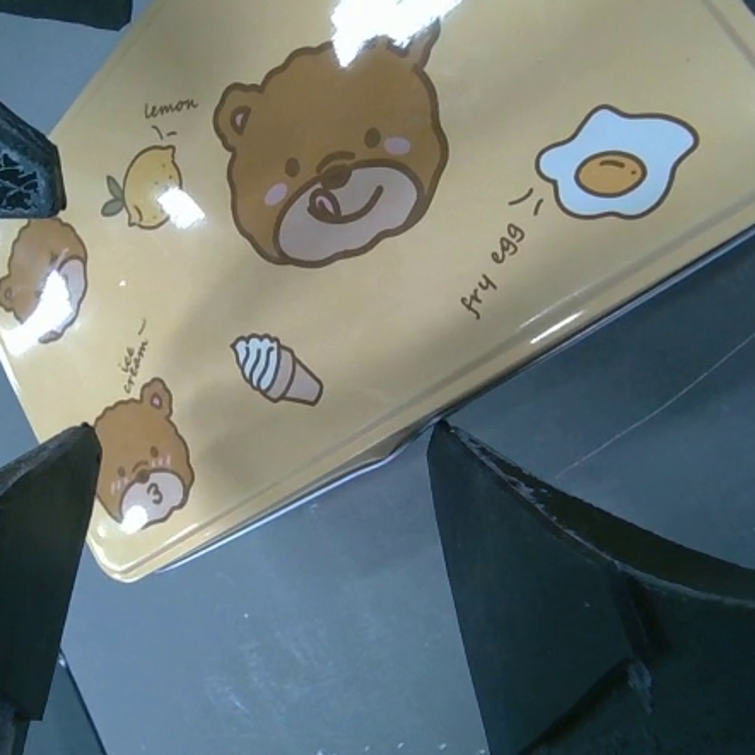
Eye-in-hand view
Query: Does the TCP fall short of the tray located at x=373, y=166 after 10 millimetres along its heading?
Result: Yes
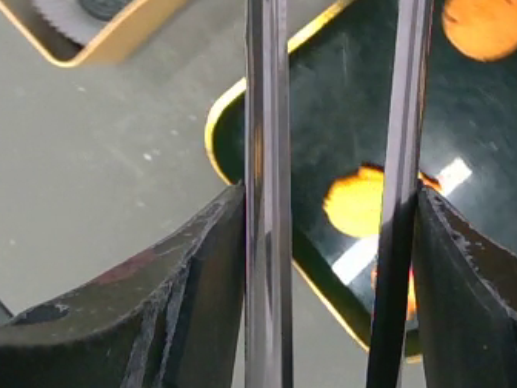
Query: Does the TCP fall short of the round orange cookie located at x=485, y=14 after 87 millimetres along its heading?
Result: Yes
